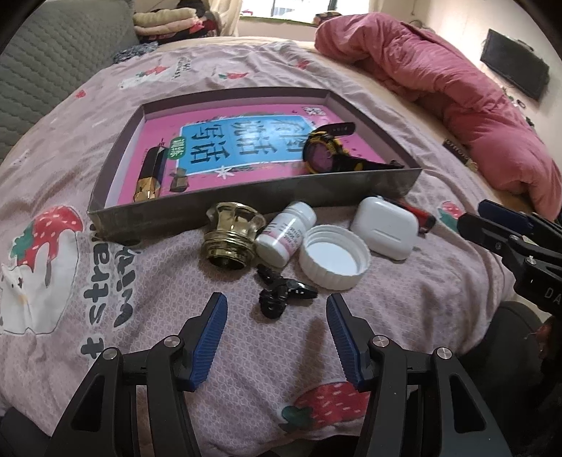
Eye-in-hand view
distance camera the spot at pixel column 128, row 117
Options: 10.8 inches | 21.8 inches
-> 10.8 inches
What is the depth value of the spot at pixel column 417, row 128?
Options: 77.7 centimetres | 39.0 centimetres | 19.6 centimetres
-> 39.0 centimetres
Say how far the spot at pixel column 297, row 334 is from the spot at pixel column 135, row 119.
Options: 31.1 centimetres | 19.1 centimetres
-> 31.1 centimetres
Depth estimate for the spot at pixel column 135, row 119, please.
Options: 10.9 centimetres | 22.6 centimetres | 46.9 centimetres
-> 22.6 centimetres
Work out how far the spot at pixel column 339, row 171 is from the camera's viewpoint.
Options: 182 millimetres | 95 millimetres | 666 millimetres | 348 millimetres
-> 182 millimetres
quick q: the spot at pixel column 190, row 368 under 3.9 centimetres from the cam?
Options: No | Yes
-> No
